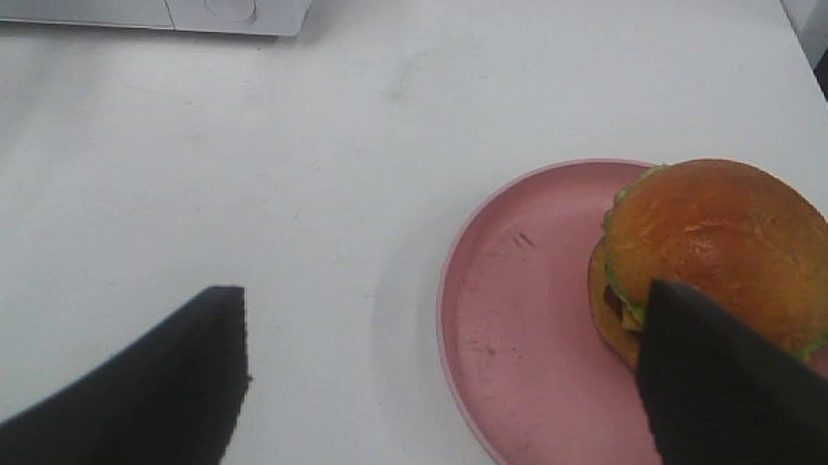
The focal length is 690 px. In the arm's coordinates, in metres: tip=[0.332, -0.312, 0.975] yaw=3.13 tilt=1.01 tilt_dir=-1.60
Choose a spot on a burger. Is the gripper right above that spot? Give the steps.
Burger: at (716, 258)
Going straight down, the gripper lands: below the picture
Offset right in the picture ≈ 0.116 m
Offset up in the picture ≈ 0.087 m
Picture right, in the arm's axes = (cos(yaw), sin(yaw)) = (cos(3.13), sin(3.13)) = (-1.000, 0.012)
Picture up, in the arm's axes = (-sin(yaw), cos(yaw)) = (-0.012, -1.000)
Move = offset right × picture right + offset up × picture up = 0.116 × (-1.000, 0.012) + 0.087 × (-0.012, -1.000) = (-0.117, -0.086) m
Target = tip + move = (0.332, -0.312) + (-0.117, -0.086) = (0.215, -0.398) m
Length of the move = √((-0.117)² + (-0.086)²) = 0.145 m
Lined up (within 0.02 m)? 0.145 ≥ 0.02, so no
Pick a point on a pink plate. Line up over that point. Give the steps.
Pink plate: at (516, 319)
Going straight down, the gripper lands: below the picture
Offset right in the picture ≈ 0.050 m
Offset up in the picture ≈ 0.106 m
Picture right, in the arm's axes = (cos(yaw), sin(yaw)) = (cos(3.13), sin(3.13)) = (-1.000, 0.012)
Picture up, in the arm's axes = (-sin(yaw), cos(yaw)) = (-0.012, -1.000)
Move = offset right × picture right + offset up × picture up = 0.050 × (-1.000, 0.012) + 0.106 × (-0.012, -1.000) = (-0.051, -0.105) m
Target = tip + move = (0.332, -0.312) + (-0.051, -0.105) = (0.281, -0.417) m
Length of the move = √((-0.051)² + (-0.105)²) = 0.117 m
Lined up before the move (within 0.02 m)? 0.117 ≥ 0.02, so no
